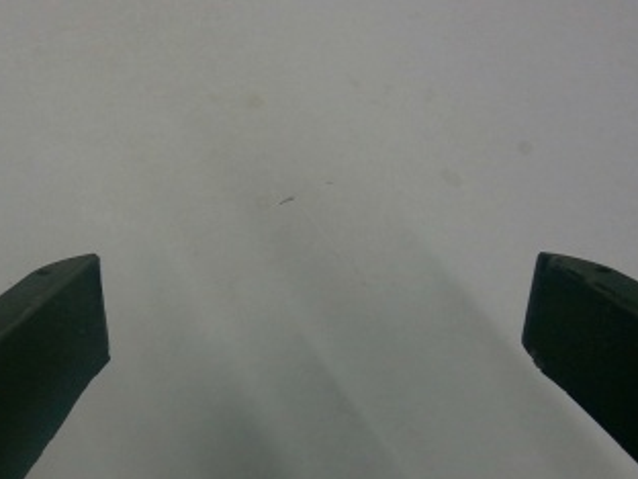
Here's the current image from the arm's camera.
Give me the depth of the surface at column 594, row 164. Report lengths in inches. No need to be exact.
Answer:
Roughly 8 in from the viewpoint.
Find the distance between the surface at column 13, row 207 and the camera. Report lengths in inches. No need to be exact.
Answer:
About 6 in.
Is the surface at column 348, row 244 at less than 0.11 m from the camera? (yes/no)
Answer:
No.
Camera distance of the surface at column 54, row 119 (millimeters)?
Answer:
Looks like 166 mm.
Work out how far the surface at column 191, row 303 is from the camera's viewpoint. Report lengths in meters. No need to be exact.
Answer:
0.15 m from the camera.
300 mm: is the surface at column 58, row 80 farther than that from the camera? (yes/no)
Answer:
No.
